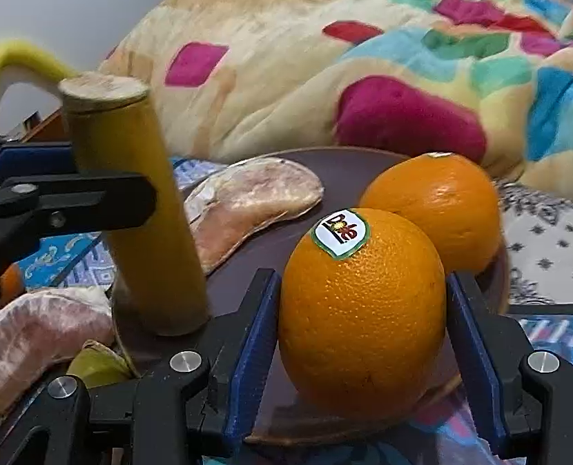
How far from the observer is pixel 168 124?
55.5 centimetres

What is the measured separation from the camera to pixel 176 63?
585mm

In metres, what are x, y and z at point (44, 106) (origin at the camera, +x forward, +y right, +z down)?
(1.249, -0.847, -0.390)

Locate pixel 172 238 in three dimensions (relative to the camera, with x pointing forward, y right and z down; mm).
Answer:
(161, -44, 3)

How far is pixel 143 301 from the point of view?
172 millimetres

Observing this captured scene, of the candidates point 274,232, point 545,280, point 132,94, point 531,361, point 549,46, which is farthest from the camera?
point 549,46

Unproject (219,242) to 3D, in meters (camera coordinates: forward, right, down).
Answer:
(0.231, -0.036, 0.006)

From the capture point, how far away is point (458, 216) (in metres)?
0.16

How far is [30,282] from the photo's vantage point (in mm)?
252

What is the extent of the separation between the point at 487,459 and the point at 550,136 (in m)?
0.37

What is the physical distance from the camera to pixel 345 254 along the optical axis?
102 mm

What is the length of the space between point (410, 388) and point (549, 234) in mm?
153

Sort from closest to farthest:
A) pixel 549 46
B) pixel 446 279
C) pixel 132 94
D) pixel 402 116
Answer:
1. pixel 446 279
2. pixel 132 94
3. pixel 402 116
4. pixel 549 46

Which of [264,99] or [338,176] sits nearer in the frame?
[338,176]

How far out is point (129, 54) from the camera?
2.192 ft

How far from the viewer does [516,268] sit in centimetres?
19.5

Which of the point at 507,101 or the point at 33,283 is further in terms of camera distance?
the point at 507,101

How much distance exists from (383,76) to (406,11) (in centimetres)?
36.2

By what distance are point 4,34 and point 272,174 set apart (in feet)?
4.25

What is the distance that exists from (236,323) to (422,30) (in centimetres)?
55.3

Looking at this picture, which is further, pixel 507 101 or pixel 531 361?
pixel 507 101

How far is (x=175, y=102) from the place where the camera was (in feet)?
1.82

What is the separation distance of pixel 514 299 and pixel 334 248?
0.13 m
